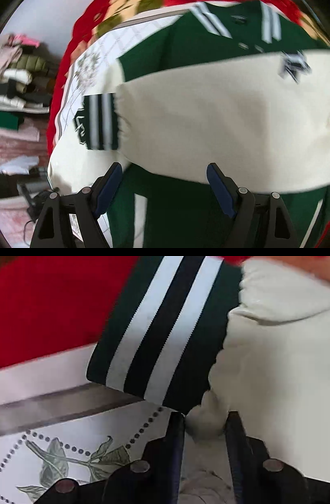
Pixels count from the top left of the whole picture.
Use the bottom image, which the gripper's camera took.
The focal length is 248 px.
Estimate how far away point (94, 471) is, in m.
0.11
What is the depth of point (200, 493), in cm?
11.0
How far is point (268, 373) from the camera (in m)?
0.12
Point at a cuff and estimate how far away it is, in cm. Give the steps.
Position in the image: (161, 322)
Opposite edges: (114, 304), (223, 343)
Size in the image = √((223 − 114)² + (343 − 304)²) = 116 px
Physical size ≈ 6.0 cm
Distance = focal length × physical size ÷ size in the image = 248 × 6.0 ÷ 116 = 12.8 cm
